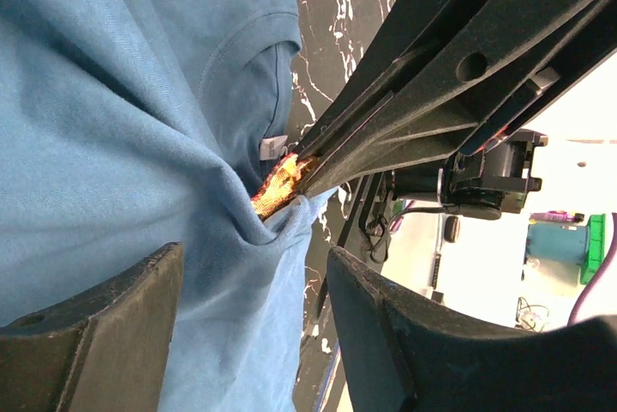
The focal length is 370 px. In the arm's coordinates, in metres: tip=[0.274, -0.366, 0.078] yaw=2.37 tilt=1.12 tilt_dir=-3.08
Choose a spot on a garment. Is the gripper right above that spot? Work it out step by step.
Garment: at (92, 107)
Spot straight below the gripper: (253, 253)
Offset right in the image ≈ -0.043 m
Offset up in the image ≈ 0.056 m
Image right, in the arm's axes = (cos(yaw), sin(yaw)) = (cos(2.37), sin(2.37)) = (-0.717, 0.697)
Image up, in the arm's axes = (-sin(yaw), cos(yaw)) = (-0.697, -0.717)
Move = offset right * image right + offset up * image up = -0.043 * (-0.717, 0.697) + 0.056 * (-0.697, -0.717) = (-0.008, -0.070) m
Goal = tip + move = (0.274, -0.366) + (-0.008, -0.070) = (0.266, -0.436) m
Distance to move = sqrt((-0.008)^2 + (-0.070)^2) = 0.070 m
Lined up (within 0.02 m)? 0.070 >= 0.02, so no
